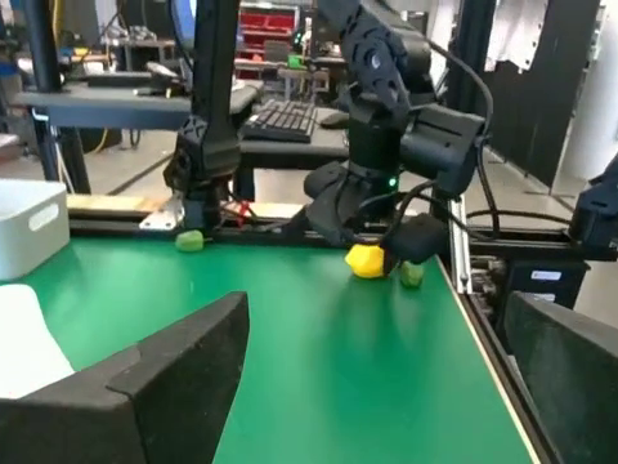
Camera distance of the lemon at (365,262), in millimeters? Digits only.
528
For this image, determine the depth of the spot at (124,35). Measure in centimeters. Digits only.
508.9
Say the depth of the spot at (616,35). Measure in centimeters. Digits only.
331.5
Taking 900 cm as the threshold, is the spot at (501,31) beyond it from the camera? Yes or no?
No.
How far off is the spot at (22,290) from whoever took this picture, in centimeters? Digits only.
48.8
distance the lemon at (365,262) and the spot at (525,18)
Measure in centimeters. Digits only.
477.9
